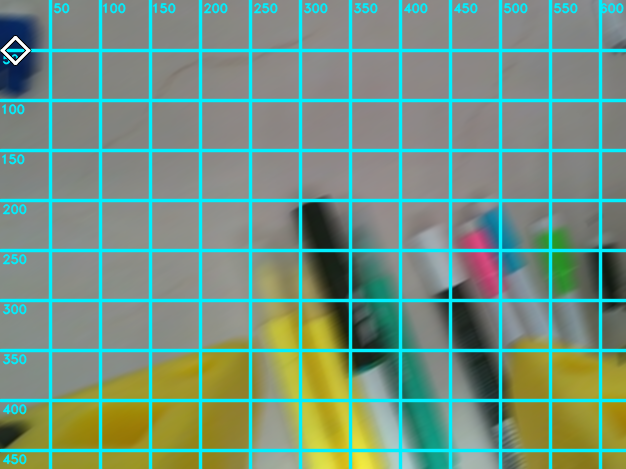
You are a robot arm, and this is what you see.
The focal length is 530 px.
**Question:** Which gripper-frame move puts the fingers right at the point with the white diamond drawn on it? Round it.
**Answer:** 16 centimetres to the left / 2 centimetres up / 16 centimetres forward

